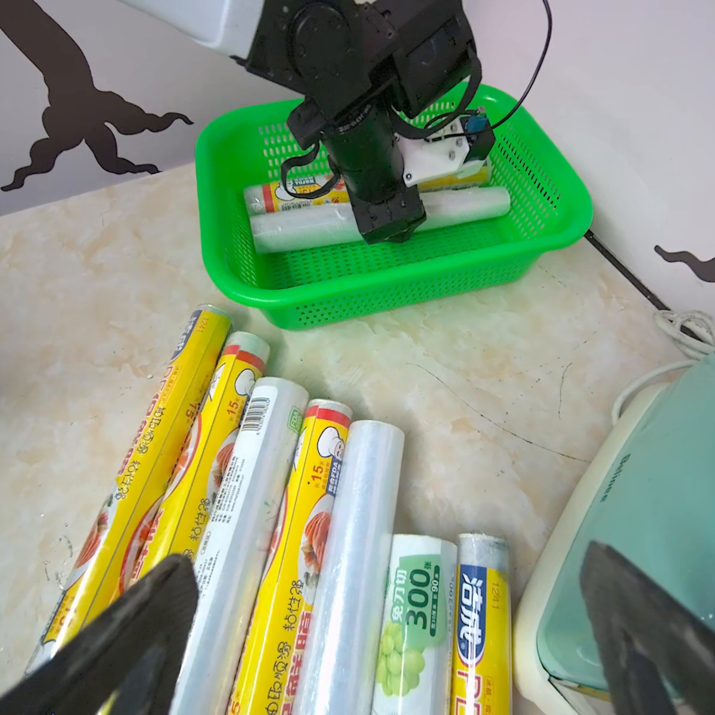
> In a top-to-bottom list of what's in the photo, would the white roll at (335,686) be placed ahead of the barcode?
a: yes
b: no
b: no
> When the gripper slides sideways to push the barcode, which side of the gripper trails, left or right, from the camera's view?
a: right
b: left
a: right
